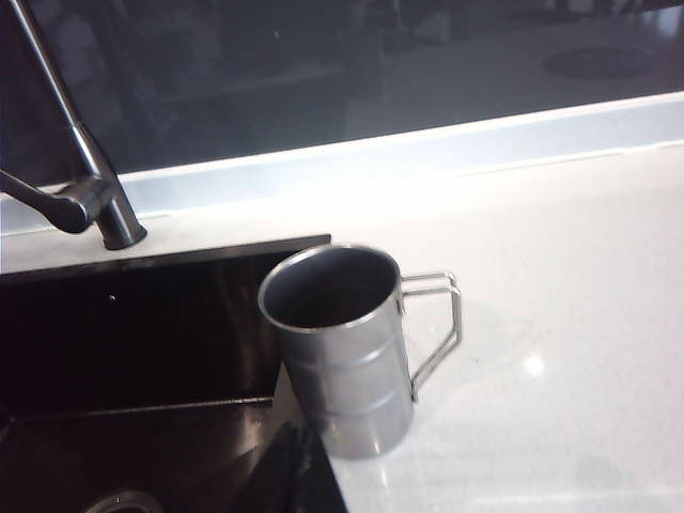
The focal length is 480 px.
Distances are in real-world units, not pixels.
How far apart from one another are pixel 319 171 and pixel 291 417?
0.332 metres

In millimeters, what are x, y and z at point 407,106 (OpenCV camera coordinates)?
(67, -168, 551)

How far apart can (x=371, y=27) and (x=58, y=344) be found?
489 millimetres

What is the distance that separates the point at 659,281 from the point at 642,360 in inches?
3.43

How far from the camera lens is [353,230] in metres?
0.508

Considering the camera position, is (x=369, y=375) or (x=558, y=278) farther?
(x=558, y=278)

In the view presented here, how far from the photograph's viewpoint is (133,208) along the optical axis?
0.570 metres

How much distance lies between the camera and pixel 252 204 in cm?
59.8

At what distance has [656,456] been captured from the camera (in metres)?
0.255

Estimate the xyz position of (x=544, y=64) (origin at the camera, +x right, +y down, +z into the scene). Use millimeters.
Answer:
(209, -203, 521)

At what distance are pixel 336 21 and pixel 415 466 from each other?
431 mm

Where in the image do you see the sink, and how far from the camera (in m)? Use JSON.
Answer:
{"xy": [128, 321], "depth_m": 0.531}

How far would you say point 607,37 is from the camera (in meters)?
0.504

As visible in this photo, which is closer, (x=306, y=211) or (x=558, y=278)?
(x=558, y=278)

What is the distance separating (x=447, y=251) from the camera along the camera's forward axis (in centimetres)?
44.5

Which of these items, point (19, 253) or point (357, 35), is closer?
point (357, 35)

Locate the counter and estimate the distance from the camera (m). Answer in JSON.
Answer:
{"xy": [557, 321], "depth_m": 0.349}

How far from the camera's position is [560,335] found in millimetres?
338

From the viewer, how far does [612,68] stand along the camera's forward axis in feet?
1.706

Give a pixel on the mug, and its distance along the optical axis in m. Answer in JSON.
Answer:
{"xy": [342, 347], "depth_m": 0.231}
